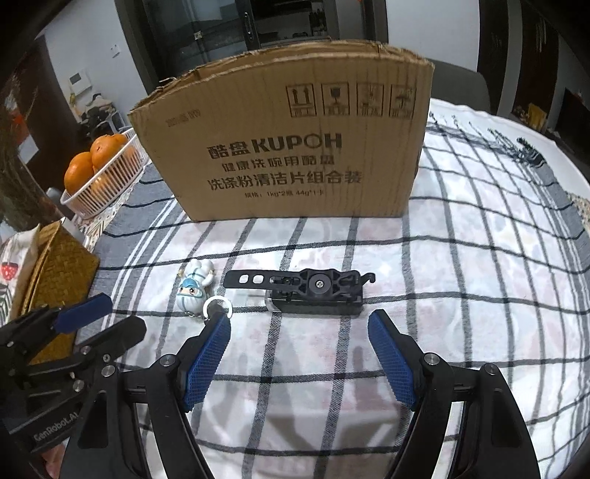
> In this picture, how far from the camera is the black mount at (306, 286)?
15.1 cm
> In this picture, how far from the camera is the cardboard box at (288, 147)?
15.1 cm
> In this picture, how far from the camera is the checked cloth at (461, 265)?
16.7 cm
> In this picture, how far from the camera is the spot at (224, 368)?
15.3 cm
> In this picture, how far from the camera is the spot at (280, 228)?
21.9 cm
